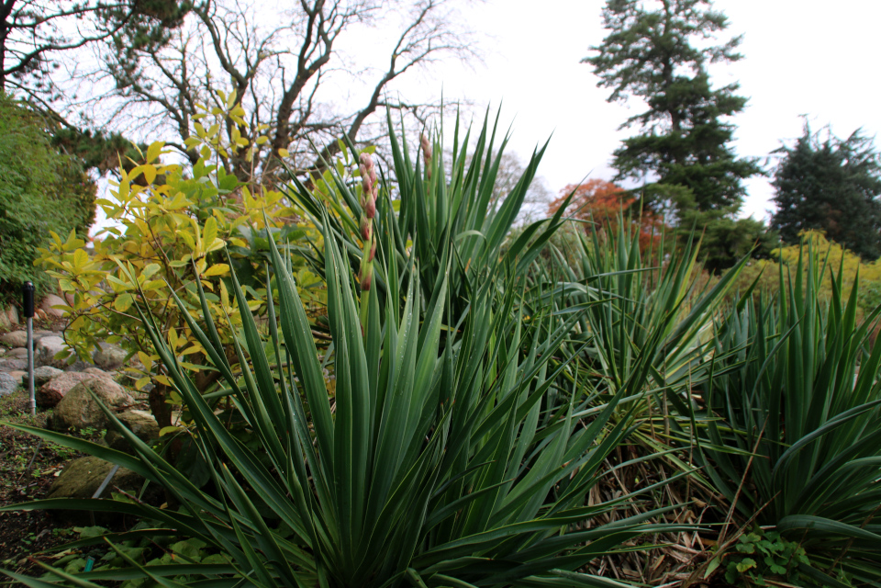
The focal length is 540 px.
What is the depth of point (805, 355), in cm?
164.9
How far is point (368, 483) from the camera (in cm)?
116.9
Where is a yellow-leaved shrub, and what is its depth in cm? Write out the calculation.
Pixel: (174, 257)
Opposite edges: (72, 359), (262, 141)
Size in pixels = √((262 - 72)² + (359 - 141)²) = 289 px
True size ≈ 96.2 cm
Depth = focal length · true size / size in pixels = 540 · 96.2 / 289 = 179.8 cm
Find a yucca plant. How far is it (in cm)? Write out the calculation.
Pixel: (426, 211)
Opposite edges: (285, 192), (561, 217)
Size in pixels = √((561 - 285)² + (217 - 192)²) = 277 px
True size ≈ 98.5 cm
Depth = focal length · true size / size in pixels = 540 · 98.5 / 277 = 192.0 cm
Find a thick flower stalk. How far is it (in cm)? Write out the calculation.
Pixel: (367, 219)
Opposite edges: (365, 307), (369, 154)
Size in pixels = √((369 - 365)² + (307 - 154)²) = 153 px
True size ≈ 36.0 cm
Depth = focal length · true size / size in pixels = 540 · 36.0 / 153 = 127.1 cm
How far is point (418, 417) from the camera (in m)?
1.204
